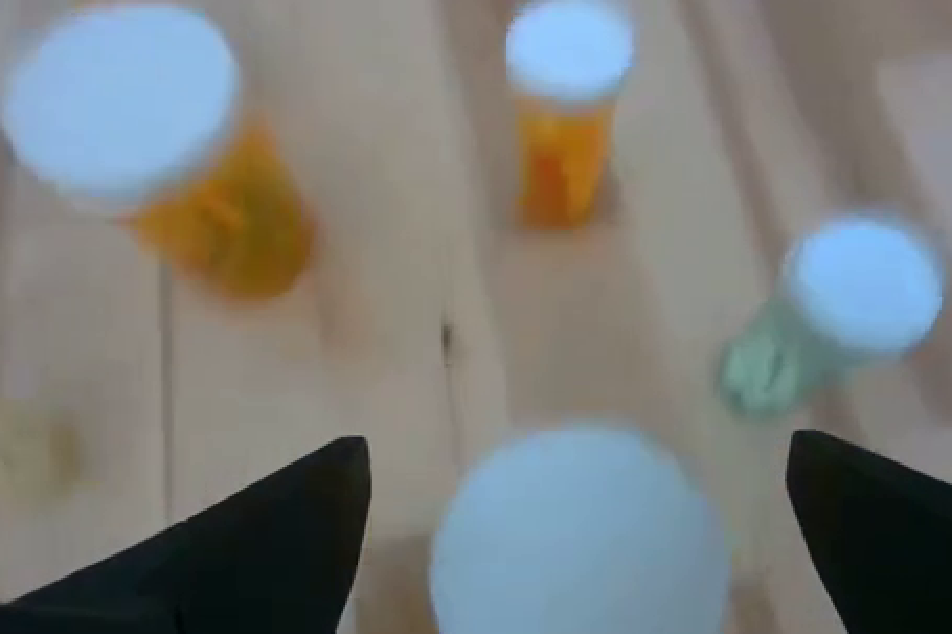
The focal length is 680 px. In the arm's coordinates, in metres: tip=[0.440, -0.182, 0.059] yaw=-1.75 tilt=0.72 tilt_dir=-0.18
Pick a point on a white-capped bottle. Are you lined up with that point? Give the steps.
White-capped bottle: at (578, 565)
Going straight down, the gripper lands at: (576, 463)
Gap right in the picture ≈ 0.000 m
Gap up in the picture ≈ -0.016 m
Picture right, in the arm's axes = (cos(yaw), sin(yaw)) = (cos(-1.75), sin(-1.75)) = (-0.178, -0.984)
Picture up, in the arm's axes = (-sin(yaw), cos(yaw)) = (0.984, -0.178)
Move = gap right · picture right + gap up · picture up = 0.000 · (-0.178, -0.984) + (-0.016) · (0.984, -0.178) = (-0.016, 0.003) m
Goal = tip + move = (0.440, -0.182) + (-0.016, 0.003) = (0.424, -0.179) m
Distance to move = √((-0.016)² + 0.003²) = 0.016 m
Lined up (within 0.02 m)? 0.016 < 0.02, so yes
